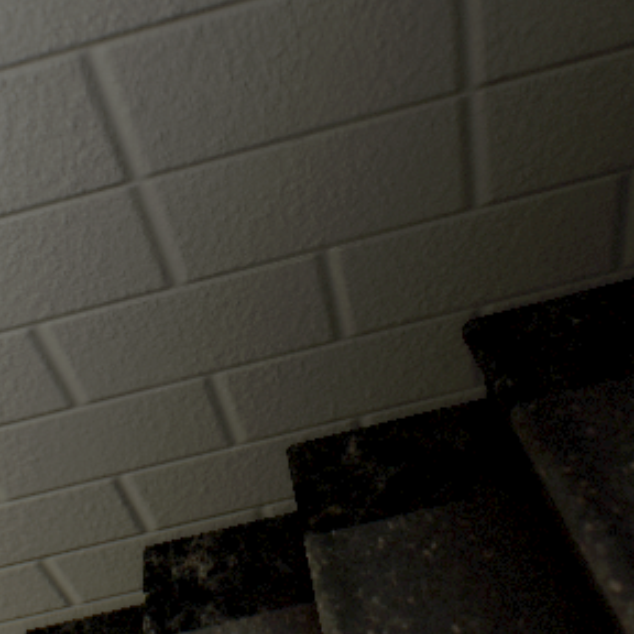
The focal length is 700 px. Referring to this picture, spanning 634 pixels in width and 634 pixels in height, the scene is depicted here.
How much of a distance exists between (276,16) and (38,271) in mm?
429

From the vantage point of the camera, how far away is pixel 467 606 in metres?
0.94

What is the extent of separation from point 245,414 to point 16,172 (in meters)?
0.51

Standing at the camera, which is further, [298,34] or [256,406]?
[256,406]

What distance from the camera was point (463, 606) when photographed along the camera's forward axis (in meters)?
0.94

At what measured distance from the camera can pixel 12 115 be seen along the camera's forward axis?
28.6 inches

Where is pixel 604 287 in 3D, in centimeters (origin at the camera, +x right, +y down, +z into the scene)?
(40, -5, 106)

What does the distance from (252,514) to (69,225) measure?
25.7 inches

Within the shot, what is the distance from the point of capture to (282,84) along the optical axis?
2.53 feet

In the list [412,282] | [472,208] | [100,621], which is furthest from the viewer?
[100,621]

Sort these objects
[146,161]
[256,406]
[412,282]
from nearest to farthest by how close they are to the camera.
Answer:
1. [146,161]
2. [412,282]
3. [256,406]

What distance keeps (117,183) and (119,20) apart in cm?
19

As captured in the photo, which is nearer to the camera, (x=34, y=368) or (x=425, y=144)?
(x=425, y=144)

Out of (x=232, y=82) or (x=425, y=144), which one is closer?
(x=232, y=82)

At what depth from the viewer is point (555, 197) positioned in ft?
3.11

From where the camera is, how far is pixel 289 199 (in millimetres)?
868

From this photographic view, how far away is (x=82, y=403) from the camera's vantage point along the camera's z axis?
40.1 inches

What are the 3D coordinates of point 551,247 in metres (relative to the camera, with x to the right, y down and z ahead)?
(0.31, -0.10, 1.00)

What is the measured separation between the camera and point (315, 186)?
863 mm

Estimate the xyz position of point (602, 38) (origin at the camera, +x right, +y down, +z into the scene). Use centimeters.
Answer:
(32, -32, 82)

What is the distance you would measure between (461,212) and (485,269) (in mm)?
108

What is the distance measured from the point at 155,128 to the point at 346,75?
224mm

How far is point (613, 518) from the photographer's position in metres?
0.80
